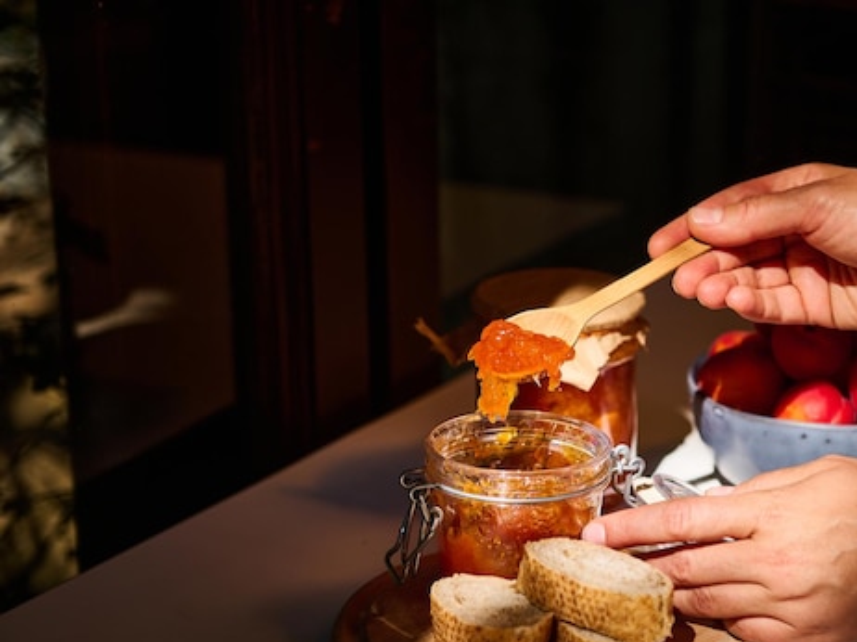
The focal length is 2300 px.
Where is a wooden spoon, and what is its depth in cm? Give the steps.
Position in the image: (605, 295)
Edge pixels: (525, 329), (709, 245)
Size in pixels = √((709 - 525)² + (329 - 245)²) = 202 px
Physical size ≈ 10.6 cm
Depth = focal length · physical size / size in pixels = 2300 · 10.6 / 202 = 120.7 cm
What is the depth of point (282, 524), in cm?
126.2
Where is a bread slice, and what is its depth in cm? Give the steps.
Position in the image: (598, 589)
Edge pixels: (522, 561), (672, 618)
Size in pixels = √((672 - 522)² + (618 - 561)²) = 160 px
Physical size ≈ 7.6 cm
Depth = focal length · physical size / size in pixels = 2300 · 7.6 / 160 = 109.2 cm
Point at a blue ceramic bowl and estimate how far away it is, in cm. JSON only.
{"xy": [813, 440], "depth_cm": 125.4}
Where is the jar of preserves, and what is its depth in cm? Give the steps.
Position in the image: (505, 488)
Edge pixels: (388, 552), (613, 446)
Size in pixels = √((613 - 388)² + (552 - 446)²) = 249 px
Physical size ≈ 12.4 cm
Depth = focal length · physical size / size in pixels = 2300 · 12.4 / 249 = 114.5 cm
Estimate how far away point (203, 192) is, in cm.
138.4
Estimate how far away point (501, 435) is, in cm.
120.4
